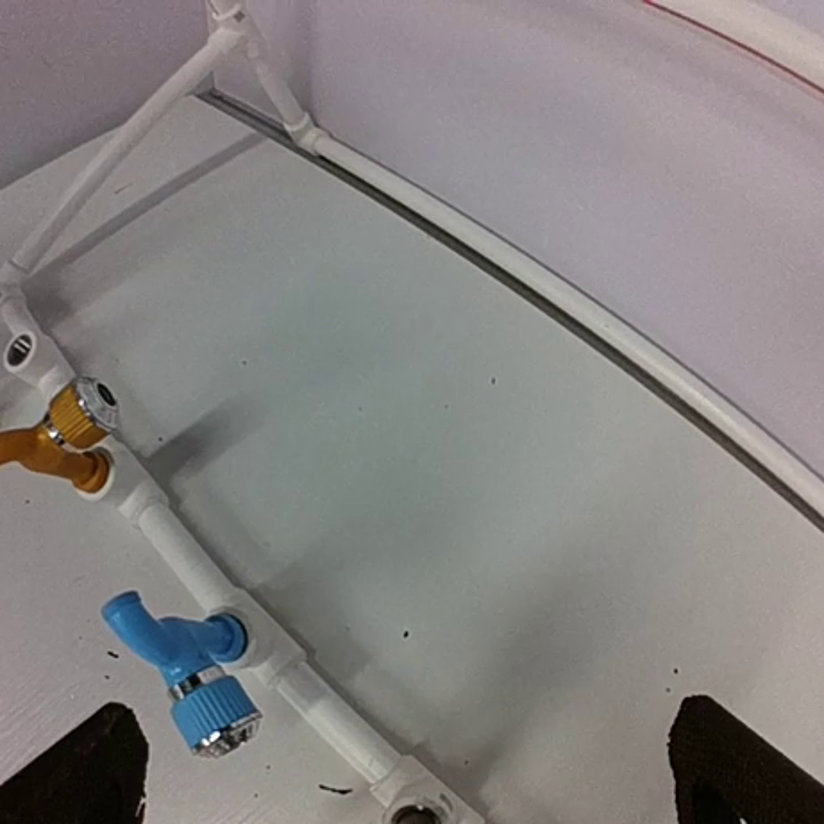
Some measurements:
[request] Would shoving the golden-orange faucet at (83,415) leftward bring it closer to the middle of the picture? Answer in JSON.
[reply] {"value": "no"}
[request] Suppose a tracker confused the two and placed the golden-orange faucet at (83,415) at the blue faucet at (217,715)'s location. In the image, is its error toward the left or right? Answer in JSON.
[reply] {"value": "right"}
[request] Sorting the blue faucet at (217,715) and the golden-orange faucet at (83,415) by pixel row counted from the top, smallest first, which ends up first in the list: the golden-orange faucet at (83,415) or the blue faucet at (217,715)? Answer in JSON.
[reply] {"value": "the golden-orange faucet"}
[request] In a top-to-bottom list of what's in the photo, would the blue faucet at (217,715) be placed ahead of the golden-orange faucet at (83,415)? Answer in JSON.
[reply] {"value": "no"}
